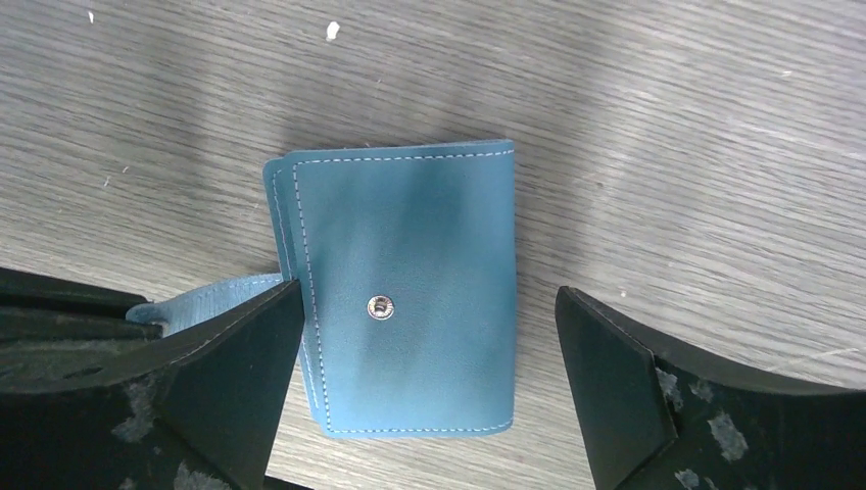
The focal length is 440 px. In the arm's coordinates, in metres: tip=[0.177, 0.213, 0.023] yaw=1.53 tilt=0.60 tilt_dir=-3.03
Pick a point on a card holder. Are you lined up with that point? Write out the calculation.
Card holder: at (392, 216)
Spot straight below the gripper: (426, 296)
Gap right in the picture ≈ -0.010 m
Gap up in the picture ≈ 0.029 m
Picture right, in the arm's axes = (cos(yaw), sin(yaw)) = (cos(1.53), sin(1.53)) = (0.041, 0.999)
Picture up, in the arm's axes = (-sin(yaw), cos(yaw)) = (-0.999, 0.041)
Move = gap right × picture right + gap up × picture up = -0.010 × (0.041, 0.999) + 0.029 × (-0.999, 0.041) = (-0.029, -0.009) m
Goal = tip + move = (0.177, 0.213) + (-0.029, -0.009) = (0.148, 0.204) m
Length of the move = √((-0.029)² + (-0.009)²) = 0.030 m
Lined up (within 0.02 m)? 0.030 ≥ 0.02, so no
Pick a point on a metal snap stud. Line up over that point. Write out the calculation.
Metal snap stud: at (380, 305)
Spot straight below the gripper: (426, 296)
Gap right in the picture ≈ -0.015 m
Gap up in the picture ≈ -0.002 m
Picture right, in the arm's axes = (cos(yaw), sin(yaw)) = (cos(1.53), sin(1.53)) = (0.041, 0.999)
Picture up, in the arm's axes = (-sin(yaw), cos(yaw)) = (-0.999, 0.041)
Move = gap right × picture right + gap up × picture up = -0.015 × (0.041, 0.999) + (-0.002) × (-0.999, 0.041) = (0.001, -0.015) m
Goal = tip + move = (0.177, 0.213) + (0.001, -0.015) = (0.178, 0.198) m
Length of the move = √(0.001² + (-0.015)²) = 0.015 m
Lined up already (within 0.02 m)? 0.015 < 0.02, so yes
